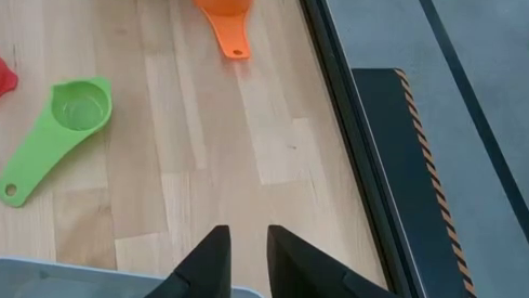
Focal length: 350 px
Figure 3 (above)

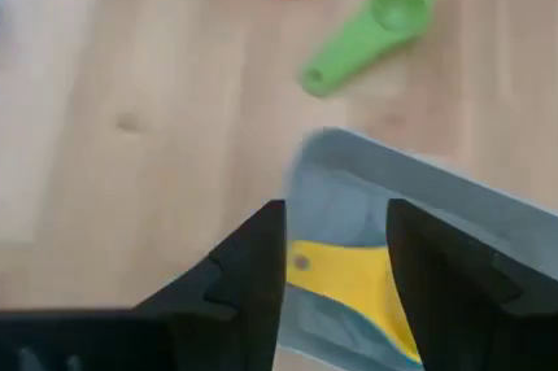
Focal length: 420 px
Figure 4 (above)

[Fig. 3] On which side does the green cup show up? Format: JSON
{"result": "left"}
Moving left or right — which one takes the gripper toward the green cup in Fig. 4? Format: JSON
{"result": "right"}
